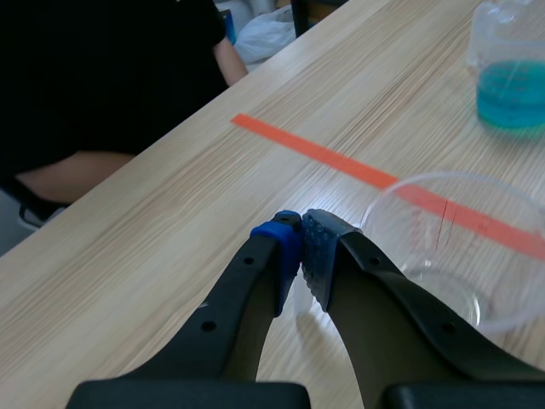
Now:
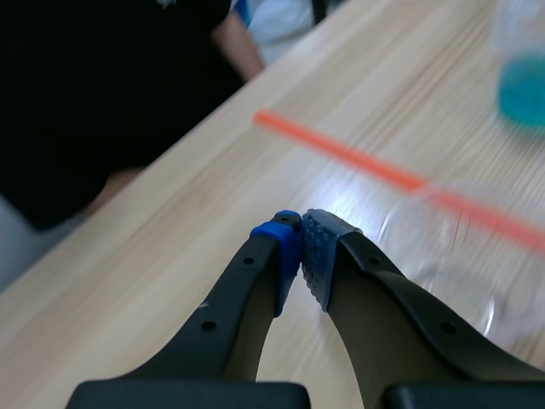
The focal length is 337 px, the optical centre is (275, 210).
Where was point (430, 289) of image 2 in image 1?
hidden
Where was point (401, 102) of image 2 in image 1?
[382, 107]
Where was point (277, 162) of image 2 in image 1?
[255, 164]
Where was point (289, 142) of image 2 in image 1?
[268, 145]
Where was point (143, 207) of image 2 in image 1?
[112, 209]
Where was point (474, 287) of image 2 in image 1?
[460, 288]
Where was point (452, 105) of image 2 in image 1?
[432, 110]
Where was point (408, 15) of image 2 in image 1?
[387, 28]
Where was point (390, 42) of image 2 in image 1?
[370, 52]
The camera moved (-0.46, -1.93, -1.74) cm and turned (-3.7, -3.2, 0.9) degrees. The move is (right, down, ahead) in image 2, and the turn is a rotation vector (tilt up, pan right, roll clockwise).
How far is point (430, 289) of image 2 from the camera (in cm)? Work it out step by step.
Same point in image 1: hidden, so can't triangulate
Depth ~ 25.6 cm
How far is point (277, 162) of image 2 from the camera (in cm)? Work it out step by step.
Same point in image 1: (255, 164)
Lens distortion: small
Corrected for the turn = (255, 164) rotated by (3.7, 3.2, -0.9) degrees = (273, 142)
Disparity in y = 142 - 162 = -20 px
Pixels from centre = 142 - 210 = -68 px
Depth = (focal length * move down - pixels from centre * move ahead) / disparity = (337 * (-1.93) - (-68) * (-1.74)) / (-20) = (-650.41 - 118.32) / (-20) = -768.73 / (-20) = 38.4 cm
